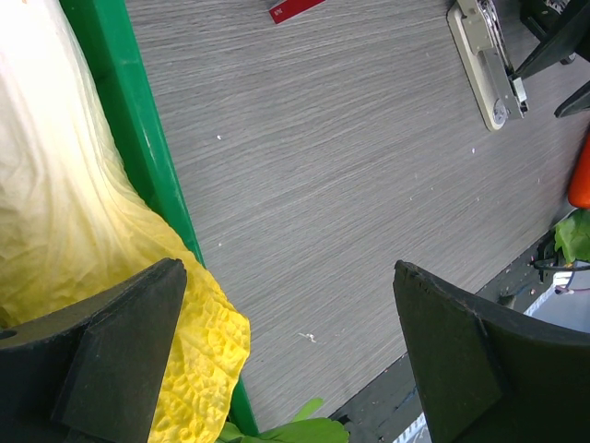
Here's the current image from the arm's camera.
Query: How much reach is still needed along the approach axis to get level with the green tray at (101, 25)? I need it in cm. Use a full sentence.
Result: The axial distance from the jaws to the green tray is 6.9 cm.
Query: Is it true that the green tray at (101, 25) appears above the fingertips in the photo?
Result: Yes.
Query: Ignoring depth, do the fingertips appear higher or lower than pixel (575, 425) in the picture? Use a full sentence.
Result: In the picture, the fingertips appear higher than pixel (575, 425).
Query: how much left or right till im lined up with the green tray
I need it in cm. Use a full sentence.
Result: The left-right offset of the green tray with respect to the end effector is 7.2 cm to the left.
